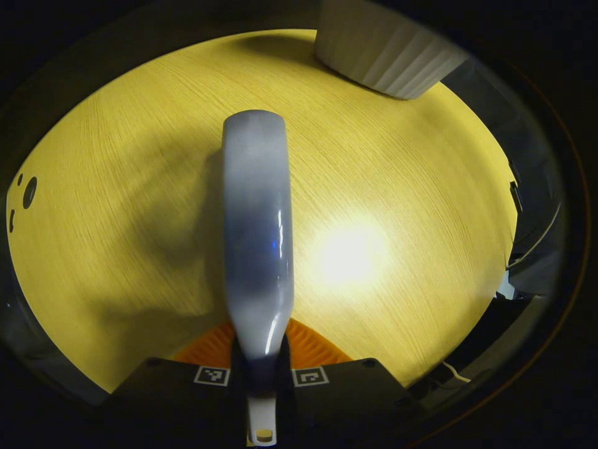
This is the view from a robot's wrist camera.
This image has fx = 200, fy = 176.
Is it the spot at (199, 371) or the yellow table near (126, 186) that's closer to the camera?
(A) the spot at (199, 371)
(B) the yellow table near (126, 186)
A
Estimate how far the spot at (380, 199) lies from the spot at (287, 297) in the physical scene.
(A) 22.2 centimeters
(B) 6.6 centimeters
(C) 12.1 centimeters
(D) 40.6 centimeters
C
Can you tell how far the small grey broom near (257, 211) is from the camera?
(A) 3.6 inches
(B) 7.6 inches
A
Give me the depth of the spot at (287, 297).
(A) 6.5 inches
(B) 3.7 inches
B
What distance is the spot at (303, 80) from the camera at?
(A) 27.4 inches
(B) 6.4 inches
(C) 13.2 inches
B
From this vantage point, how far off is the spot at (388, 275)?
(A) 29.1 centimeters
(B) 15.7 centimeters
B
